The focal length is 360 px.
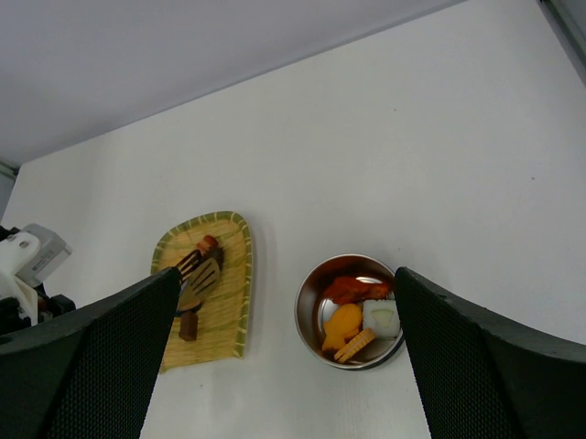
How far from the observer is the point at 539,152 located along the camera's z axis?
0.42 m

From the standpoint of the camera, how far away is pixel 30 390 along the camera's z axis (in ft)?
0.21

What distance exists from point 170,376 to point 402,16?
68.0cm

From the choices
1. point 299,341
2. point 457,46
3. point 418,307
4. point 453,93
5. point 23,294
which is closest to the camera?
point 418,307

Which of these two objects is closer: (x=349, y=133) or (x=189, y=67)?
(x=349, y=133)

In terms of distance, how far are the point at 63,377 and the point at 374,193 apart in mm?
446

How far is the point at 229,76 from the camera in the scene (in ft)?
2.34

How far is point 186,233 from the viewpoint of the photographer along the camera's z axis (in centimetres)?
54.6

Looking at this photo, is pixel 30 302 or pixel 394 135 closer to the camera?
pixel 30 302

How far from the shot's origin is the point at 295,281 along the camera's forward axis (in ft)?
1.55

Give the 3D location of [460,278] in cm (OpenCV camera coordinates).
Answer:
(18.7, 6.3, 39.9)

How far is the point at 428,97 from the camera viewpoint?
51.7 cm

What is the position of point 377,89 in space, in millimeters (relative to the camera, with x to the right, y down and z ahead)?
(133, -209, 559)

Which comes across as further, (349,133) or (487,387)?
(349,133)

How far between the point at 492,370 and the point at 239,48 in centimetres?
69.5

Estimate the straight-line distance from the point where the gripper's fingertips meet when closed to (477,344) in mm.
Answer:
81

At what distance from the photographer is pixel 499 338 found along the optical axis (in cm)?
7.7

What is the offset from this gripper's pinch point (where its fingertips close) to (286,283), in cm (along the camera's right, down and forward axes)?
(-0.5, 6.2, 32.9)

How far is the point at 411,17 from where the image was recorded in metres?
0.61

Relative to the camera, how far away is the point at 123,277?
59.4cm

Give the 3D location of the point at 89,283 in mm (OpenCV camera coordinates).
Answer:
(-354, 107, 619)

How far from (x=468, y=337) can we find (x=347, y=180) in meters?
0.43

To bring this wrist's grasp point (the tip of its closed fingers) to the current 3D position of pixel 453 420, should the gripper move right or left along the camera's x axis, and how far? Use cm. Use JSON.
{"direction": "right", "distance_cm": 4.7}

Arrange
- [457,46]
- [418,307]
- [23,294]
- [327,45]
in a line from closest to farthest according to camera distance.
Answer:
[418,307], [23,294], [457,46], [327,45]

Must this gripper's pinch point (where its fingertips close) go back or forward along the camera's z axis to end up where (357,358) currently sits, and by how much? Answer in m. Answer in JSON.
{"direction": "forward", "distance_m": 0.225}

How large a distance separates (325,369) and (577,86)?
0.46 m

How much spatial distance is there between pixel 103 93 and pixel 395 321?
0.71m
